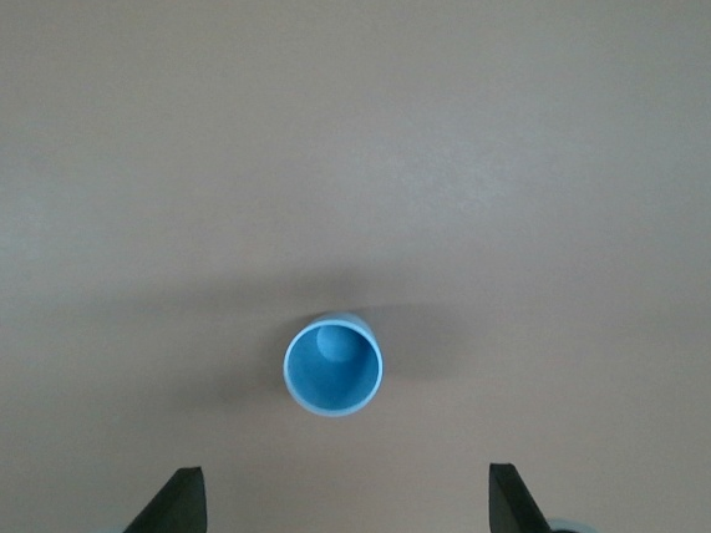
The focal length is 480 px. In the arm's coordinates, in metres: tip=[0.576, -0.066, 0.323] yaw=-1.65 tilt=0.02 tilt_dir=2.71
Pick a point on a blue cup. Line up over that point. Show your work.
Blue cup: pixel (333, 370)
Going straight down, the gripper lands at: (365, 330)
Offset right in the image: about -0.034 m
Offset up in the image: about -0.050 m
Image right, in the arm's axes = (cos(yaw), sin(yaw)) = (cos(-1.65), sin(-1.65)) = (-0.079, -0.997)
Image up, in the arm's axes = (-sin(yaw), cos(yaw)) = (0.997, -0.079)
Move = offset right * image right + offset up * image up = -0.034 * (-0.079, -0.997) + (-0.050) * (0.997, -0.079) = (-0.047, 0.038) m
New position = tip + move = (0.576, -0.066) + (-0.047, 0.038) = (0.529, -0.028) m
Length of the move = sqrt((-0.047)^2 + 0.038^2) = 0.060 m
Lined up before moving (within 0.02 m)? 0.060 >= 0.02, so no
